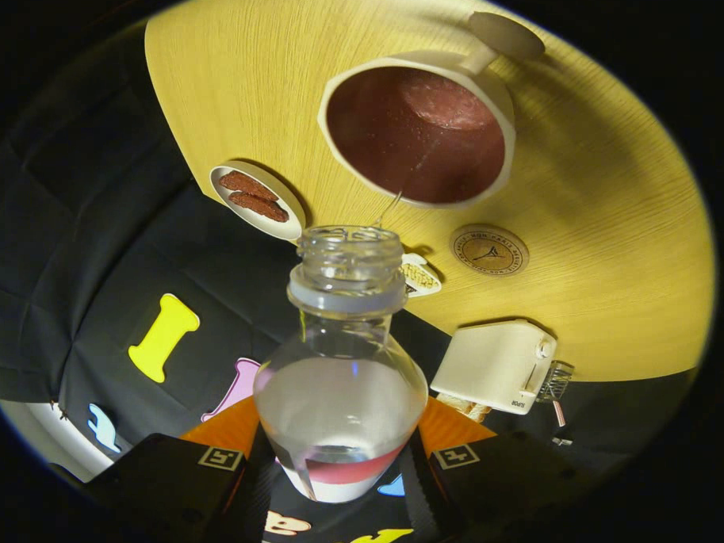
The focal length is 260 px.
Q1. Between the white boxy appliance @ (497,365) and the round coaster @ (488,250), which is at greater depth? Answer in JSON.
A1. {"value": "white boxy appliance"}

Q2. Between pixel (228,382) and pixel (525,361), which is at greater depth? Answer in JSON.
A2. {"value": "pixel (228,382)"}

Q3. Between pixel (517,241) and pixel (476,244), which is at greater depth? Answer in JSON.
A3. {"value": "pixel (476,244)"}

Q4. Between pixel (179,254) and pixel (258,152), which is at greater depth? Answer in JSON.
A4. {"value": "pixel (179,254)"}

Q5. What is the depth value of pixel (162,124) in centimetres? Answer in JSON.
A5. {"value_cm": 51.7}

